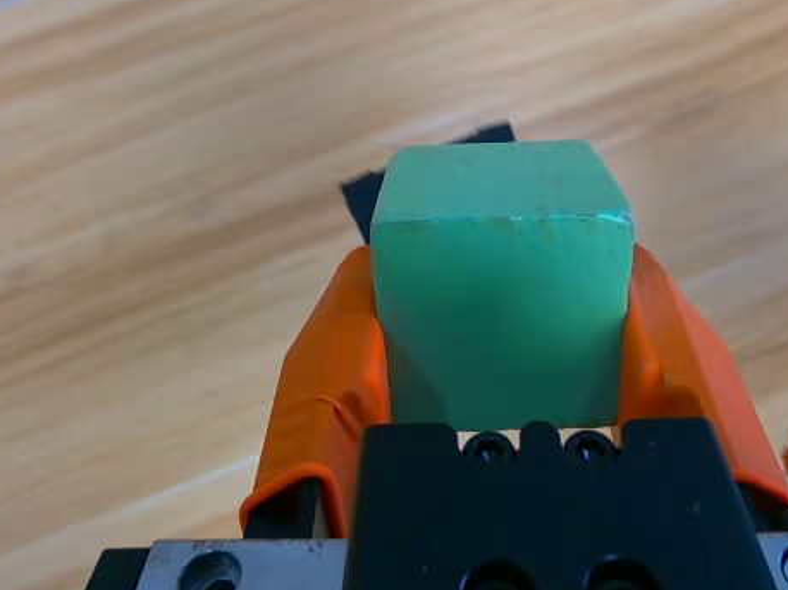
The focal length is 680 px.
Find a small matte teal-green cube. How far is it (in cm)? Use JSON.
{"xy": [504, 243], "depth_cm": 10.9}
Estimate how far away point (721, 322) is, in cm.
41.7
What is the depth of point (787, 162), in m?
0.407
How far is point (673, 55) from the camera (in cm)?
39.2
